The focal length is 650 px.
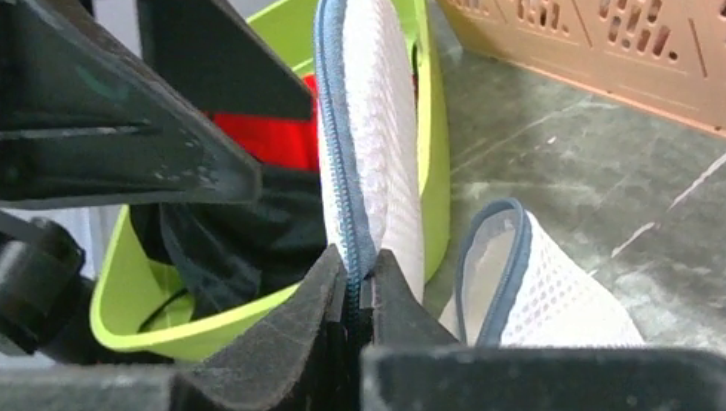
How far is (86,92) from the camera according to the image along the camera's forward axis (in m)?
0.193

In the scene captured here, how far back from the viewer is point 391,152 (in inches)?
5.80

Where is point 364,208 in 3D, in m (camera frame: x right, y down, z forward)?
(0.000, 0.001, 0.133)

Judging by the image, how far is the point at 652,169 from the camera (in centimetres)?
37.9

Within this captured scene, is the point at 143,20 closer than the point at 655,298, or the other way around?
the point at 143,20

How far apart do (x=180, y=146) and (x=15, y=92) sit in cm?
5.0

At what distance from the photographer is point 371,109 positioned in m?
0.145

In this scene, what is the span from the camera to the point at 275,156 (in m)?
0.494

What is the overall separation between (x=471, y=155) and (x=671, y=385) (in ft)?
1.459

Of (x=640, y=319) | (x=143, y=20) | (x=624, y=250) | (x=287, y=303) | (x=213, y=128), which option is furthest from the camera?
(x=624, y=250)

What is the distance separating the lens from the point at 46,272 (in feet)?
1.535

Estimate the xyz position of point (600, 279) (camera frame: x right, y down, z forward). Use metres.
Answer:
(0.133, 0.041, 0.356)

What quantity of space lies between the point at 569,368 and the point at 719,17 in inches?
12.72

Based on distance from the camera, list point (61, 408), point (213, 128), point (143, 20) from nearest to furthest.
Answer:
point (61, 408) < point (213, 128) < point (143, 20)

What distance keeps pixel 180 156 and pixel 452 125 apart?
13.06 inches

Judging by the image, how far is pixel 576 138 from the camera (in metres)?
0.425

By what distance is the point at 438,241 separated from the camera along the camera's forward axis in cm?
40.1

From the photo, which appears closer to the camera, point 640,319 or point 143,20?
point 143,20

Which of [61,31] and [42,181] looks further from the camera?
[42,181]

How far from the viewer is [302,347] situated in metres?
0.088

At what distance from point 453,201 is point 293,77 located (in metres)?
0.206

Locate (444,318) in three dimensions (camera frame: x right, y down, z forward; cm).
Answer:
(5.0, 6.8, 39.3)

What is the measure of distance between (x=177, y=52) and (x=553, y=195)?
0.248 m
